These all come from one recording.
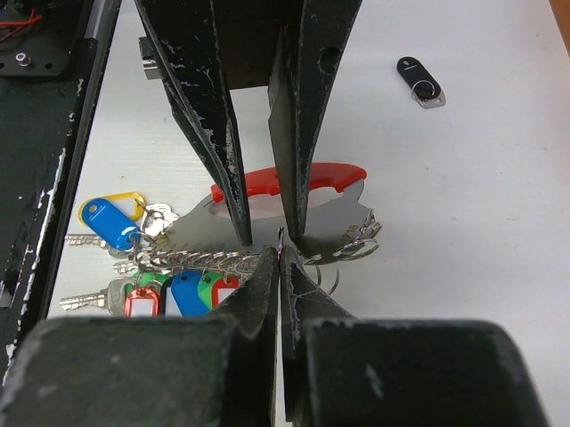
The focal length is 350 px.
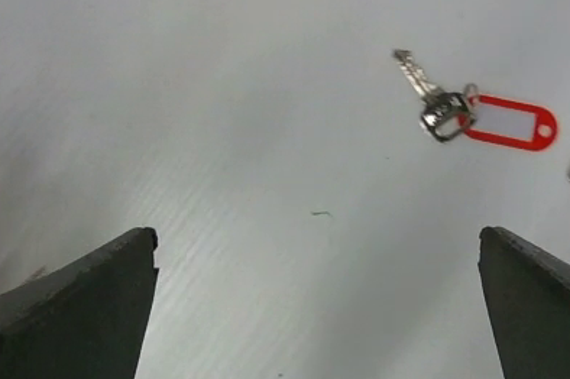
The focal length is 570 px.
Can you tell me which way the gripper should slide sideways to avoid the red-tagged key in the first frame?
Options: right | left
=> right
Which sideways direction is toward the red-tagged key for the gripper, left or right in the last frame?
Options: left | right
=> right
